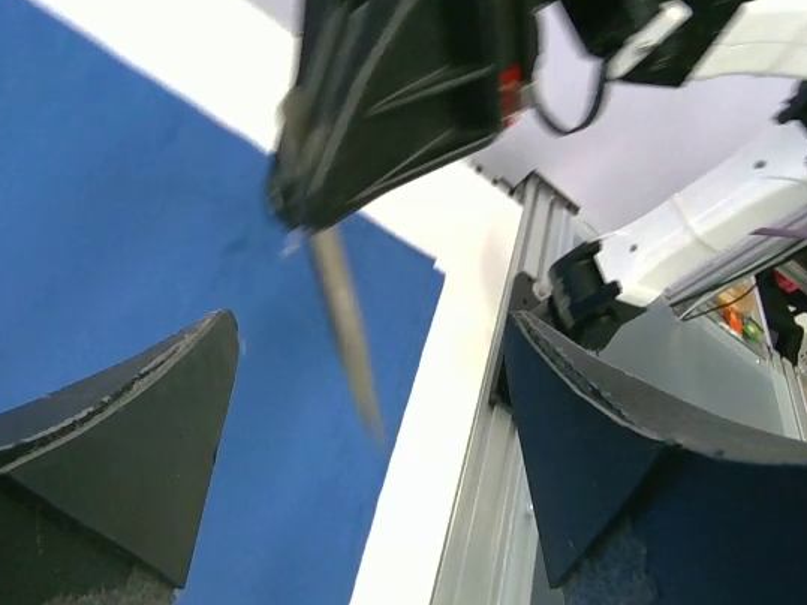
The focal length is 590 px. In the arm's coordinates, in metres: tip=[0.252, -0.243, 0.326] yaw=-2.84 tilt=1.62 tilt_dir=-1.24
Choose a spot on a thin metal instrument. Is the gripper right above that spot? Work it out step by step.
Thin metal instrument: pixel (327, 246)
Spot straight below the gripper: (128, 578)
Error right in the image ≈ -0.009 m (measured in the arm's xy plane; from this camera angle, the point appears right of the landing spot)
Error up in the image ≈ 0.031 m
Image right, in the arm's axes = (cos(yaw), sin(yaw)) = (cos(-2.84), sin(-2.84)) = (-0.955, -0.297)
Image up, in the arm's axes = (-sin(yaw), cos(yaw)) = (0.297, -0.955)
Move = error right × image right + error up × image up = -0.009 × (-0.955, -0.297) + 0.031 × (0.297, -0.955) = (0.018, -0.027) m
Goal = tip + move = (0.252, -0.243) + (0.018, -0.027) = (0.270, -0.270) m
Length of the move = √(0.018² + (-0.027)²) = 0.032 m
Lined up (within 0.02 m)? 0.032 ≥ 0.02, so no
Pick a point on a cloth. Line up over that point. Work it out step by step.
Cloth: pixel (90, 213)
Spot straight below the gripper: (128, 578)
Error right in the image ≈ -0.108 m
Error up in the image ≈ 0.246 m
Image right, in the arm's axes = (cos(yaw), sin(yaw)) = (cos(-2.84), sin(-2.84)) = (-0.955, -0.297)
Image up, in the arm's axes = (-sin(yaw), cos(yaw)) = (0.297, -0.955)
Move = error right × image right + error up × image up = -0.108 × (-0.955, -0.297) + 0.246 × (0.297, -0.955) = (0.176, -0.203) m
Goal = tip + move = (0.252, -0.243) + (0.176, -0.203) = (0.428, -0.446) m
Length of the move = √(0.176² + (-0.203)²) = 0.269 m
Lined up before moving (within 0.02 m)? 0.269 ≥ 0.02, so no
